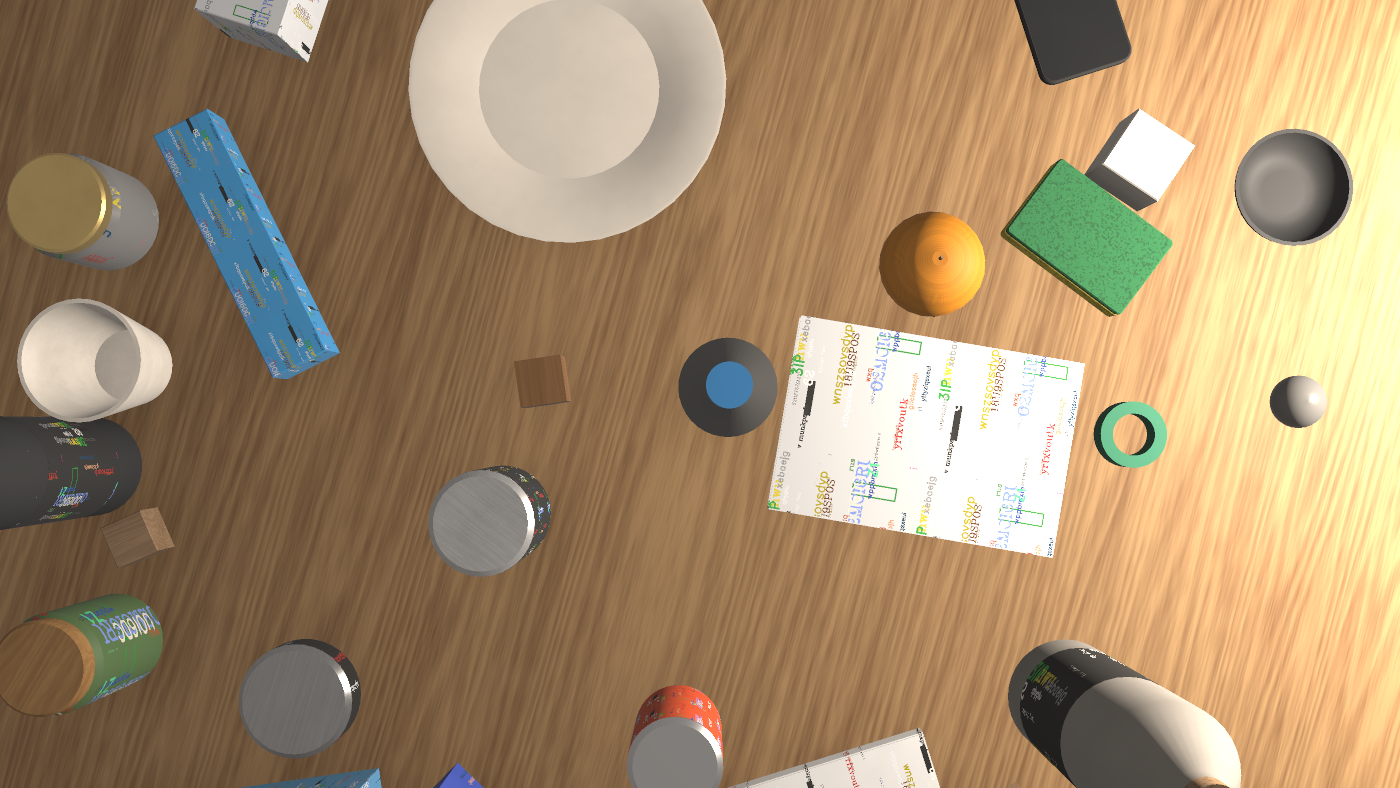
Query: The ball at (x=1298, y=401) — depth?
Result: 1.015 meters
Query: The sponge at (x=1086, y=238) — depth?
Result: 1.030 meters
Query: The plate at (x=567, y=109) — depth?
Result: 1.056 meters
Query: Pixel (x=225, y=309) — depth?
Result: 1.057 meters
